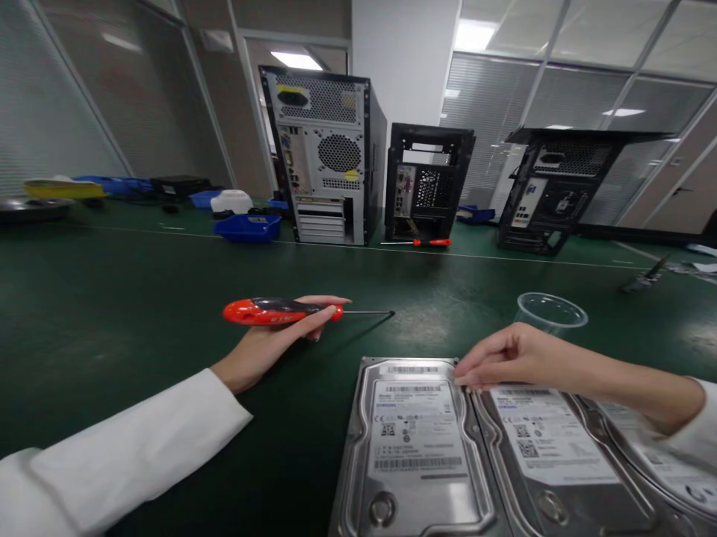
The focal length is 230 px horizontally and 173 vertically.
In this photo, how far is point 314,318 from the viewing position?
238mm

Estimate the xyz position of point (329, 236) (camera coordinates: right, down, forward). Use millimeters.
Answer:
(-68, -109, 634)

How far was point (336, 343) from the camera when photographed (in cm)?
29.0

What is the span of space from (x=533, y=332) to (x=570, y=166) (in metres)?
0.574

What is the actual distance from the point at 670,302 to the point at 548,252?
32.1cm

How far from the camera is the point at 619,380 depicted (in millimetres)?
121

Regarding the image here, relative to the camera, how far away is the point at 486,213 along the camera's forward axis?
2.939 feet

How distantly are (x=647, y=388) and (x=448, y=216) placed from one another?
0.576m

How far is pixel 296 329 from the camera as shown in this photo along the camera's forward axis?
0.233 m

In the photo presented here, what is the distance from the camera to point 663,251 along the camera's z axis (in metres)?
0.611

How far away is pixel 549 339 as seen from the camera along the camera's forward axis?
161mm

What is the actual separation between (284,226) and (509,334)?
689 mm

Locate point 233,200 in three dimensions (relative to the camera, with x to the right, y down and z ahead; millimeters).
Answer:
(-410, -311, 910)

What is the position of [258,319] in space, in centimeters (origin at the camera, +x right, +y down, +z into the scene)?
(-7.9, 5.6, 21.6)

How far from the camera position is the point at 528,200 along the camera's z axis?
516 millimetres

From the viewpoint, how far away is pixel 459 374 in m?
0.186

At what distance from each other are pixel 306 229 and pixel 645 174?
4973 millimetres
